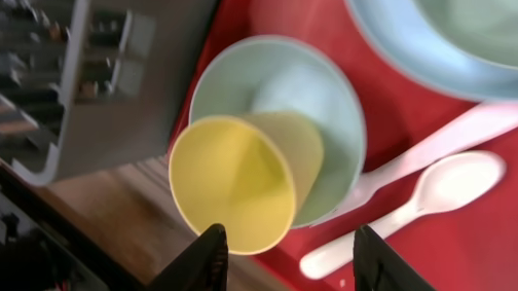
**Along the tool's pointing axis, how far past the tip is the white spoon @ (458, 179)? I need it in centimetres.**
about 9.7 centimeters

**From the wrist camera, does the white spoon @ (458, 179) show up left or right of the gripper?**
right

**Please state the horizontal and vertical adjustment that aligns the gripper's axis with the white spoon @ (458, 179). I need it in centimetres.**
right 10.3 centimeters, then down 4.7 centimeters

